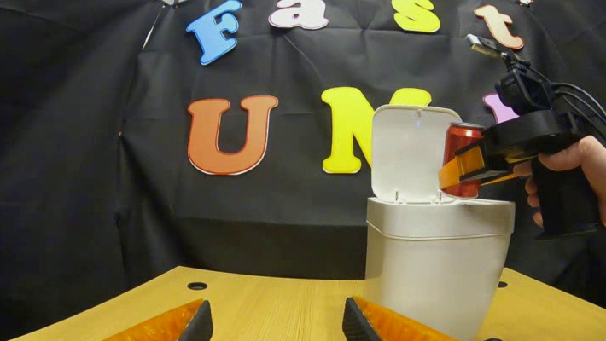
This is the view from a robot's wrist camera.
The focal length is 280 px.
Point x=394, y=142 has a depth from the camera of 18.1 inches.
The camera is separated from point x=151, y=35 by 34.6 inches.
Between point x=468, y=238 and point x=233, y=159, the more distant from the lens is point x=233, y=159.
